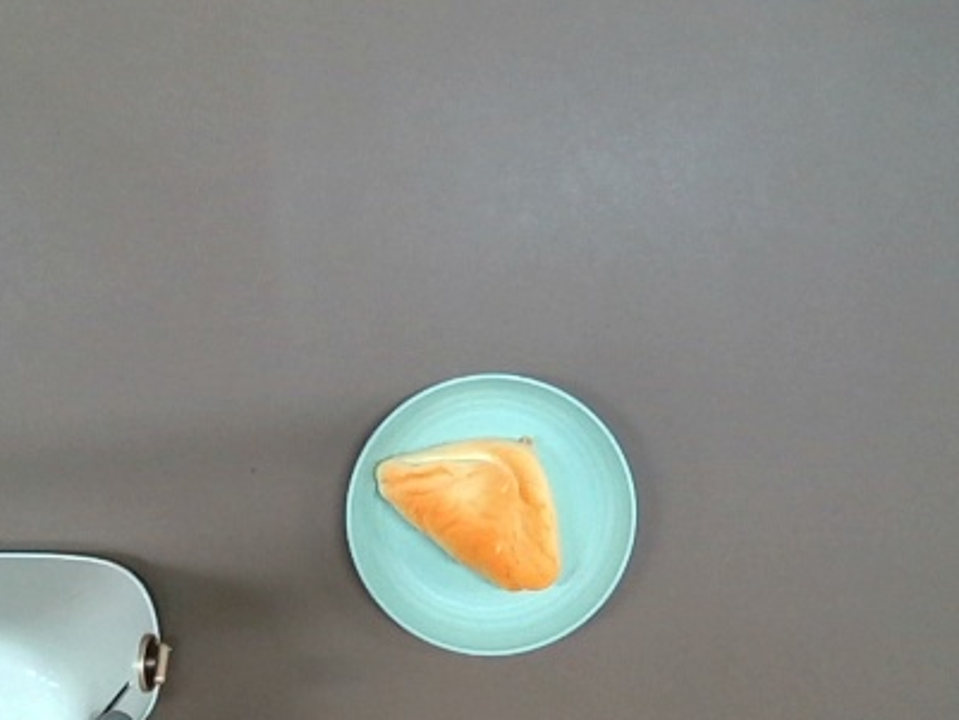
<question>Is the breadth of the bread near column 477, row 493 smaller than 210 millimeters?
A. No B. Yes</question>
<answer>B</answer>
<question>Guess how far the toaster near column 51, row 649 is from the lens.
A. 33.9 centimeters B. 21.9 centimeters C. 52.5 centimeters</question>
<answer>C</answer>
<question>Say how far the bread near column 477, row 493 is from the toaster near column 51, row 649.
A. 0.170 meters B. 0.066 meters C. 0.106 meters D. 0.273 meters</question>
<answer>D</answer>
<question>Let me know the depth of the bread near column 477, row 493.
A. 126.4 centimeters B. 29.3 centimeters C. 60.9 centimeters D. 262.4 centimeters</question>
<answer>C</answer>
